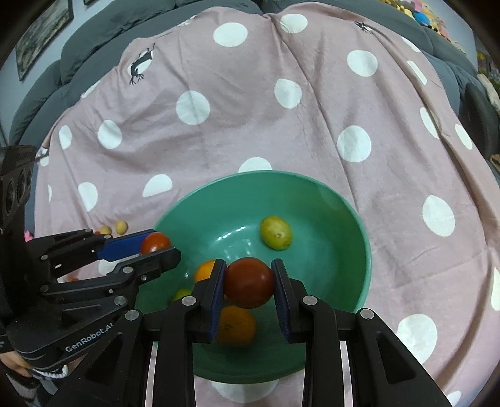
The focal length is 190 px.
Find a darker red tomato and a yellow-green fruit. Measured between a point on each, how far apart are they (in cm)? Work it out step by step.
Darker red tomato: pixel (249, 282), depth ≈ 10.1 cm
Yellow-green fruit: pixel (276, 232), depth ≈ 21.6 cm
Difference in the image plane ≈ 3.4 cm
Depth difference = 21.6 − 10.1 = 11.5 cm
Distance = √(difference in the image plane² + depth difference²) = √(3.4² + 11.5²) = 12.0 cm
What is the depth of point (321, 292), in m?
0.178
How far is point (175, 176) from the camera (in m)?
0.383
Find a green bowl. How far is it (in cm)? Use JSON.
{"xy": [353, 225], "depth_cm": 14.6}
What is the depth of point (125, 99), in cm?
28.9
